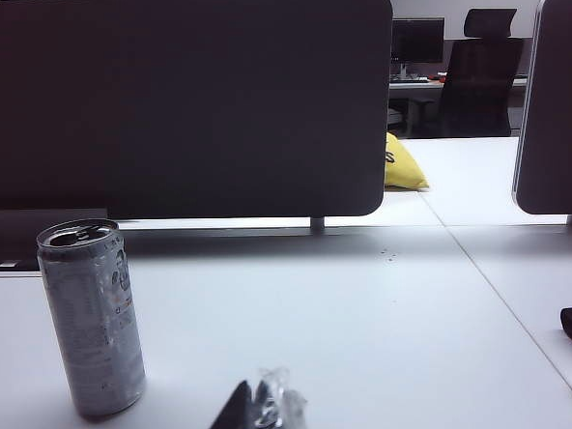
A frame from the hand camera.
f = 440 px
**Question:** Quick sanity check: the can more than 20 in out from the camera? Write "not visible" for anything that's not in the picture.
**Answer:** no

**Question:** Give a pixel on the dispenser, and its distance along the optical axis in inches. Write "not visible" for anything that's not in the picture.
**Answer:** not visible

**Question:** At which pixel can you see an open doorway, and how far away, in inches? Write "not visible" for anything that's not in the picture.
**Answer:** not visible

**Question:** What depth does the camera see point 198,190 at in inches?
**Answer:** 26.4 in

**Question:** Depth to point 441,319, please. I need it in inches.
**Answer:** 17.7 in

